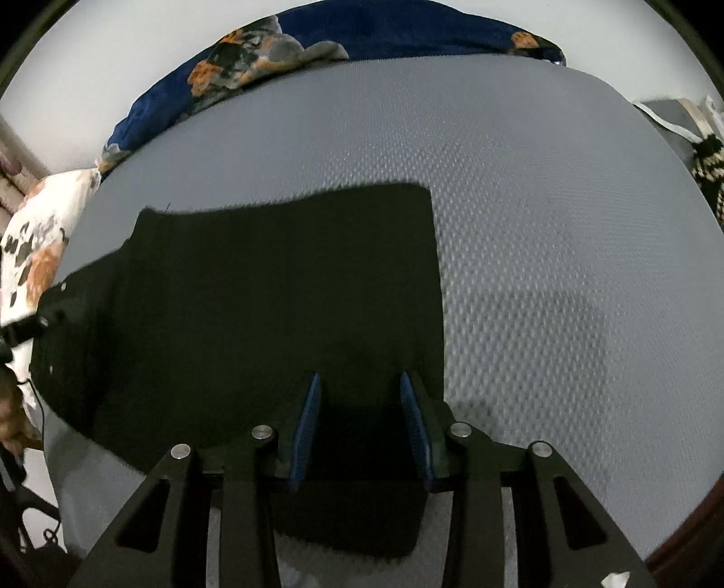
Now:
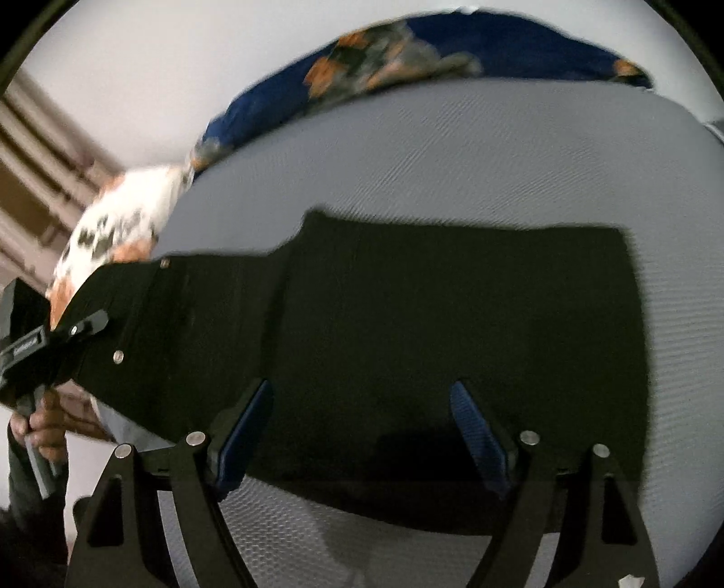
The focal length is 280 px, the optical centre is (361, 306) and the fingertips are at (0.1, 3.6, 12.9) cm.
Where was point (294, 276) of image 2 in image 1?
[126, 274]
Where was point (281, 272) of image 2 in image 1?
[119, 271]
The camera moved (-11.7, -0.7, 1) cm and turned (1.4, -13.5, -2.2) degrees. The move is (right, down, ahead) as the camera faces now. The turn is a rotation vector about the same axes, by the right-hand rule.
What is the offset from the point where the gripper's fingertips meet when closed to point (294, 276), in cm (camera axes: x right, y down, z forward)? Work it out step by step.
Match in image 1: (126, 274)
Lens distortion: too large to triangulate
Estimated depth: about 23.7 cm
Right of the camera = (x - centre x) * depth / focal length = (294 - 361) * 23.7 / 280 = -5.7 cm
Down from the camera = (y - centre y) * depth / focal length = (276 - 306) * 23.7 / 280 = -2.5 cm
From the fingertips = (right, down, depth) - fingertips = (-5.7, -2.5, 23.7) - (0.1, 3.6, 12.9) = (-5.8, -6.1, 10.8) cm
Would closing now pinch that exact spot? no
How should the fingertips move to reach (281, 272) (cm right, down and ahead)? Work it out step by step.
Match in image 1: (119, 271)
Lens distortion: too large to triangulate
Estimated depth: about 24.2 cm
Right of the camera: about -7.2 cm
Down from the camera: about -3.0 cm
From the fingertips = (right, down, depth) - fingertips = (-7.2, -3.0, 24.2) - (0.1, 3.6, 12.9) = (-7.3, -6.6, 11.3) cm
Would closing now pinch that exact spot? no
